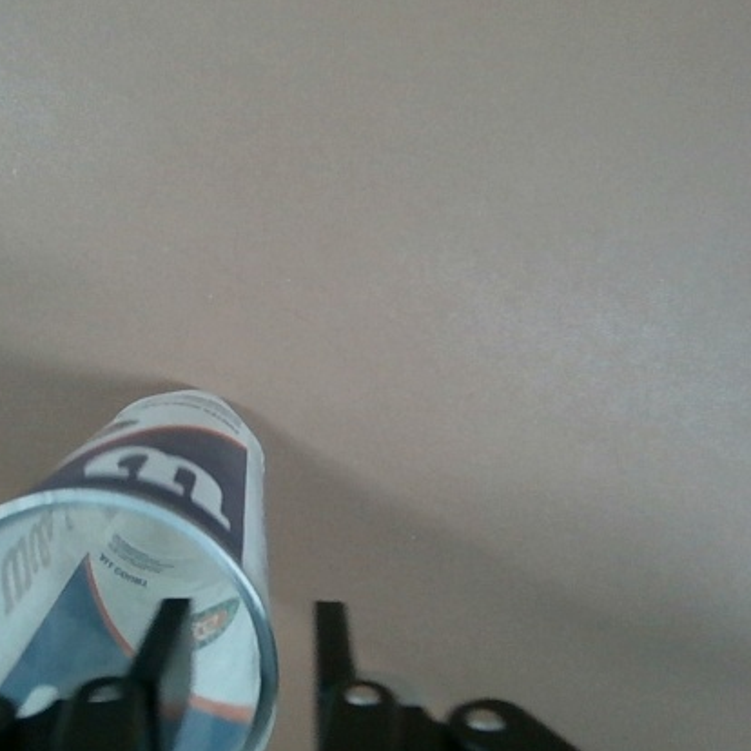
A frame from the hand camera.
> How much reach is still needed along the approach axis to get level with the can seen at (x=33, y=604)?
About 2.5 cm.
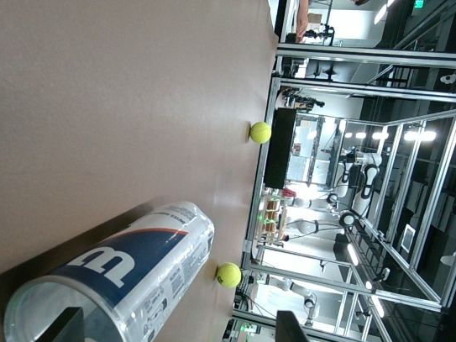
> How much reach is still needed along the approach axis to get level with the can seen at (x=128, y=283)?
About 1.9 cm.
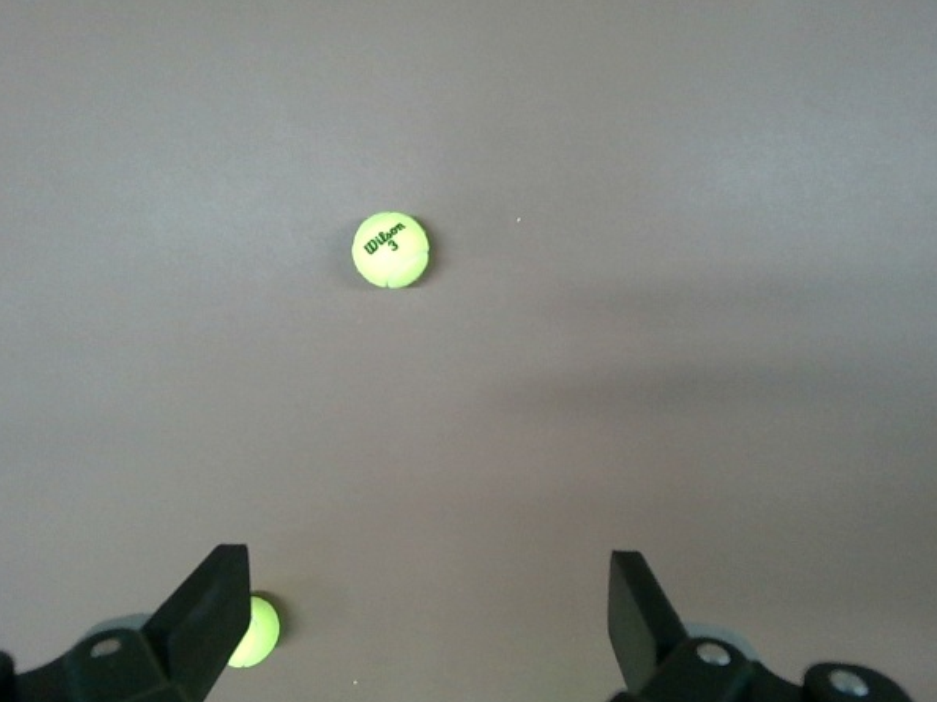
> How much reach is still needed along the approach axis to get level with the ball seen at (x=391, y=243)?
About 38.2 cm.
